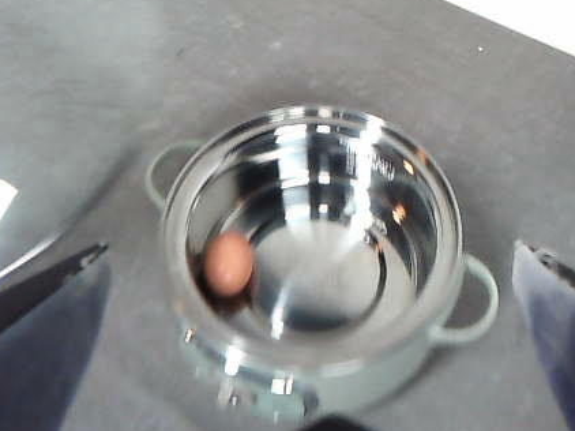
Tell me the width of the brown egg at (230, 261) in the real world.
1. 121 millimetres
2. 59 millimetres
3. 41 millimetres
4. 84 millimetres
3. 41 millimetres

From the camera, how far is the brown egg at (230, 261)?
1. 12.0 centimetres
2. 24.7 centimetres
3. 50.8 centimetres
3. 50.8 centimetres

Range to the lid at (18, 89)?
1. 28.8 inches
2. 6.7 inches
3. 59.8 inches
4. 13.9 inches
1. 28.8 inches

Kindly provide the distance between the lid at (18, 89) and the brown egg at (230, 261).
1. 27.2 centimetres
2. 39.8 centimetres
2. 39.8 centimetres

